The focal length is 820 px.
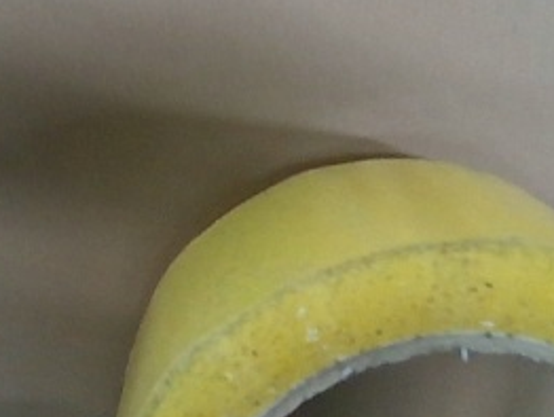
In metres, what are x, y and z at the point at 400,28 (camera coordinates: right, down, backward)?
(0.024, -0.036, -0.163)

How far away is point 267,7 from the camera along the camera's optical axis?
154 mm

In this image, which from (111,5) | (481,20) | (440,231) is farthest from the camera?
(481,20)

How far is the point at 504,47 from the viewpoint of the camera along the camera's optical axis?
0.561 ft

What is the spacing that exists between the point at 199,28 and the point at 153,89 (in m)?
0.015

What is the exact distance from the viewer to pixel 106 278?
0.166 metres

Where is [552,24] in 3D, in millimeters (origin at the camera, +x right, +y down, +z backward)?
(57, -38, -172)

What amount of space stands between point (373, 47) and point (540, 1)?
0.037 meters

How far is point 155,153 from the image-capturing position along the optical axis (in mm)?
159

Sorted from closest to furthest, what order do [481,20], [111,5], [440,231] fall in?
[440,231], [111,5], [481,20]

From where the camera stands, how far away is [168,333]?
0.432ft

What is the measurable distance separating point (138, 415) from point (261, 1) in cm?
7.9

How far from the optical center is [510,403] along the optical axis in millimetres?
185

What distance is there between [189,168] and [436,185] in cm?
4.8

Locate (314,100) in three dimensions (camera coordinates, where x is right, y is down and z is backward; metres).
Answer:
(0.007, -0.022, -0.164)

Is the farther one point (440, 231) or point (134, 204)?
point (134, 204)

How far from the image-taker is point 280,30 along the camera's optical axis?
6.16 inches

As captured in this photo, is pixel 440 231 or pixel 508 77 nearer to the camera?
pixel 440 231

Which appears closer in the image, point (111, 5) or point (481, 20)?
point (111, 5)

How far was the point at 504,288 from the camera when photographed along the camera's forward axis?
115 millimetres

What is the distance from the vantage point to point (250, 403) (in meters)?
0.118

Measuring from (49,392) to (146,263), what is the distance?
1.40 inches
